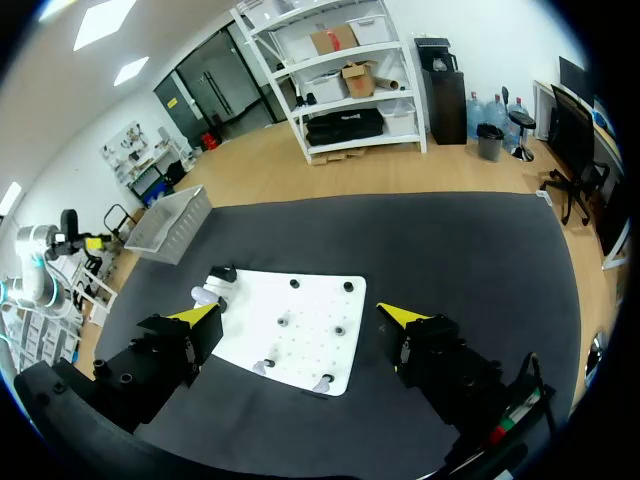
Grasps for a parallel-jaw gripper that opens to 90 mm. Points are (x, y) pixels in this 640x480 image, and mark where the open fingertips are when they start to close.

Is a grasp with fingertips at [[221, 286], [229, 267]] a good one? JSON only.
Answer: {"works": true}

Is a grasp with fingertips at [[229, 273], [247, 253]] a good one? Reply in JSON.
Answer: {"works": false, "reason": "finger_hits_object"}

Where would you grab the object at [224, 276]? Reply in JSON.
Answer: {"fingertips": [[210, 277], [241, 277]]}

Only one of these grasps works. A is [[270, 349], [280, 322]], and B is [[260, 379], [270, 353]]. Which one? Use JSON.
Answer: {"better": "B", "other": "misses"}

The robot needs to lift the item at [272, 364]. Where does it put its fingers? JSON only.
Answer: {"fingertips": [[263, 382], [274, 353]]}

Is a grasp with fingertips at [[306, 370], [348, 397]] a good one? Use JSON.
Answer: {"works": true}

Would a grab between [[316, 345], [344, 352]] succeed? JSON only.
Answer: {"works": false, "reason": "misses"}

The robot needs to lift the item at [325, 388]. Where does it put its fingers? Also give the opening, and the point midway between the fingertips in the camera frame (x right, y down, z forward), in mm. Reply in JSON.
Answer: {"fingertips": [[310, 378], [341, 389]], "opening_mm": 40, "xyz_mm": [22, 171, 196]}

